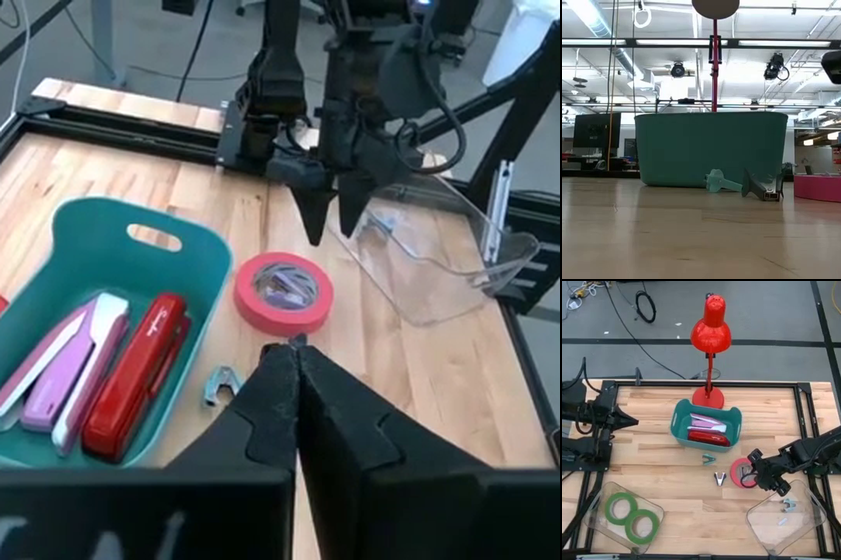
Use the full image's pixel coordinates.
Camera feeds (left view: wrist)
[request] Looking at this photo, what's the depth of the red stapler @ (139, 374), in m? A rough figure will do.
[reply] 0.45 meters
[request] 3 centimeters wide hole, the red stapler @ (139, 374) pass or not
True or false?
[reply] false
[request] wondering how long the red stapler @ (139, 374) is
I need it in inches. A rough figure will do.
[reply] 7 inches
